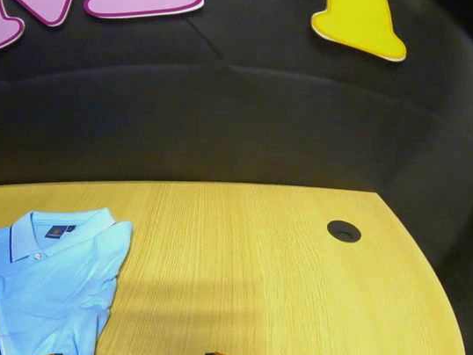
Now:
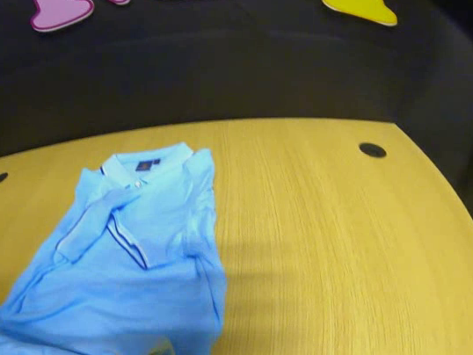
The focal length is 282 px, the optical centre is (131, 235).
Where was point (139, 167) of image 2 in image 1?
[50, 232]
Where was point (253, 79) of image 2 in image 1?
[209, 130]
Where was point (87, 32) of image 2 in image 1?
[17, 59]
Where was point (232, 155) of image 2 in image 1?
[160, 229]
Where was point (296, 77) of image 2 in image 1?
[265, 130]
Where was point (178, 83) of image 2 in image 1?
[116, 130]
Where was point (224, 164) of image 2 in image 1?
[145, 241]
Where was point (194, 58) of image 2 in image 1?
[136, 99]
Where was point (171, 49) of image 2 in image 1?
[108, 86]
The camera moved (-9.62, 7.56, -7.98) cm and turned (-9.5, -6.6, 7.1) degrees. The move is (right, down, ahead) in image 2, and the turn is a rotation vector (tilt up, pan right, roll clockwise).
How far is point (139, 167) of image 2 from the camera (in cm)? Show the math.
Match in image 1: (50, 232)
Lens distortion: too large to triangulate
Estimated depth ≈ 47.4 cm
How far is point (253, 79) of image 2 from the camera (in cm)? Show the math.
Match in image 1: (209, 130)
Lens distortion: too large to triangulate
Estimated depth ≈ 41.7 cm
